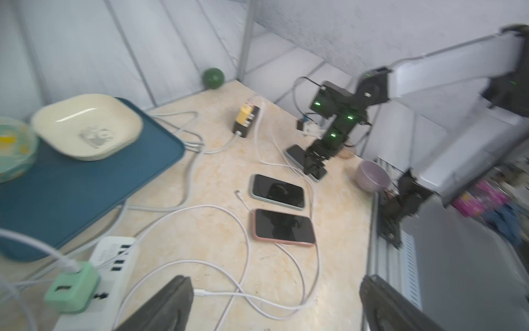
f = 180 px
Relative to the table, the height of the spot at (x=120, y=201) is 0.016 metres.
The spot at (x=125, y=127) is 0.045 metres above the table.
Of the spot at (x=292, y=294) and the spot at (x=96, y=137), the spot at (x=96, y=137) is higher.
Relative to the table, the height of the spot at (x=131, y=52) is 0.122 metres.
